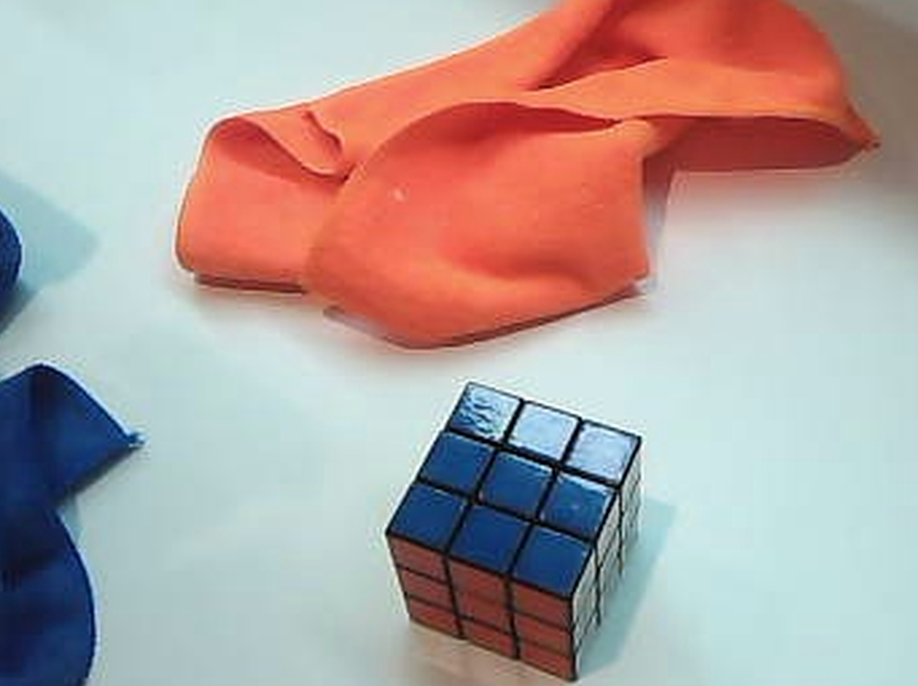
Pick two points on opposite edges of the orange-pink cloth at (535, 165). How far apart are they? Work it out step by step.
Real size ≈ 26.3 cm
Opposite edges: (220, 287), (833, 51)
Apparent size = √((833 - 220)² + (287 - 51)²) = 657 px
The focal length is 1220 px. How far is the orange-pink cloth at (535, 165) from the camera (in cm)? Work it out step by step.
Depth = focal length × real size / apparent size = 1220 × 26.3 / 657 = 48.8 cm
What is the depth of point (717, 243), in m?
0.484
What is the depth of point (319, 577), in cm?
40.2
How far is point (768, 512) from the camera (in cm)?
41.1
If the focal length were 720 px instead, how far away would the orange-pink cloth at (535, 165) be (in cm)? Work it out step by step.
Depth = focal length × real size / apparent size = 720 × 26.3 / 657 = 28.8 cm
